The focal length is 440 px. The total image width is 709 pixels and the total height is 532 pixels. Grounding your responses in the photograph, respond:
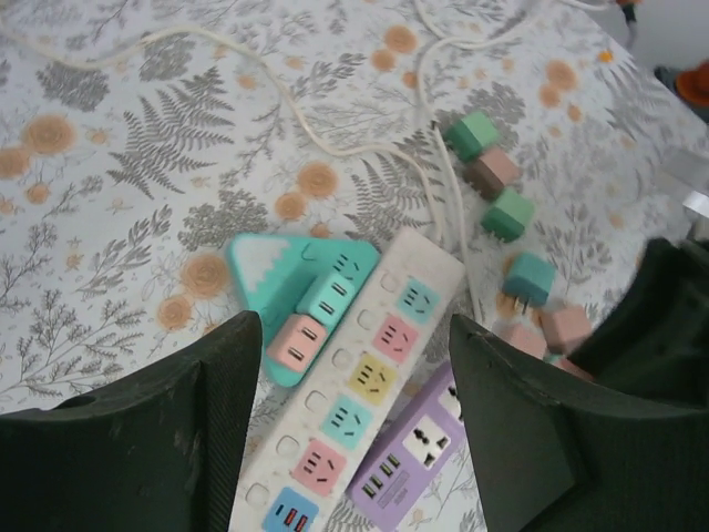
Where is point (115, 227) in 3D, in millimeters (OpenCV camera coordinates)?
(-213, -36, 392)

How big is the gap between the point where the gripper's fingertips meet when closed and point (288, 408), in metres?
0.237

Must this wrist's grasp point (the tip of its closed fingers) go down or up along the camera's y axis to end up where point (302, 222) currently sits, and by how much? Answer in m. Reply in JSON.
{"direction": "up", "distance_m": 0.063}

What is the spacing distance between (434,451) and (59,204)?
15.71 inches

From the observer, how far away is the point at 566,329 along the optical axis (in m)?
0.441

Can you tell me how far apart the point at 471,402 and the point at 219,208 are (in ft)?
1.150

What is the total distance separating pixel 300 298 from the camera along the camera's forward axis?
1.225 feet

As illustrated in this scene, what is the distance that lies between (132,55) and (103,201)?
15.8 cm

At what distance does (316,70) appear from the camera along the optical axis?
18.88 inches

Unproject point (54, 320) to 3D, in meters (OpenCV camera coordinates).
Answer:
(-0.249, 0.046, 0.362)

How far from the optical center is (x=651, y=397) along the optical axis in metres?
0.260

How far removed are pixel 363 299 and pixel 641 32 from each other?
60.9 cm

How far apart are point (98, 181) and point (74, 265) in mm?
81

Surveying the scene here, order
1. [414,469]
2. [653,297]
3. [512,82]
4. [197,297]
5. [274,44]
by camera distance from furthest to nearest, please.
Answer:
[512,82]
[274,44]
[197,297]
[414,469]
[653,297]

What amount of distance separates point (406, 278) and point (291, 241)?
113mm

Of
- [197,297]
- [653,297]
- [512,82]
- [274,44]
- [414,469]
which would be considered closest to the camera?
[653,297]

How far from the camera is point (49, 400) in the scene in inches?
13.69

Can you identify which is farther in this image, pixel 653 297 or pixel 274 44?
pixel 274 44

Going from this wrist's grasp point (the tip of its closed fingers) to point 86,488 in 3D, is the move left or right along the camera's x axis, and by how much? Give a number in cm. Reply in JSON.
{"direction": "left", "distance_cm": 3.8}

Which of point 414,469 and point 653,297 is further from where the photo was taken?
point 414,469

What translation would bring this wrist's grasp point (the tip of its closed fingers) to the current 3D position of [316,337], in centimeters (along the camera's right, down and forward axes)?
(-2.7, 3.5, 18.3)

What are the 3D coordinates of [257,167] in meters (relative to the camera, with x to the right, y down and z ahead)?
(-0.093, -0.100, 0.436)

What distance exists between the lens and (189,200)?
16.26 inches

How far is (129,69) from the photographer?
1.414 ft

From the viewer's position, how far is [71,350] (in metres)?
0.360

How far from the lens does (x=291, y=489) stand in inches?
13.56
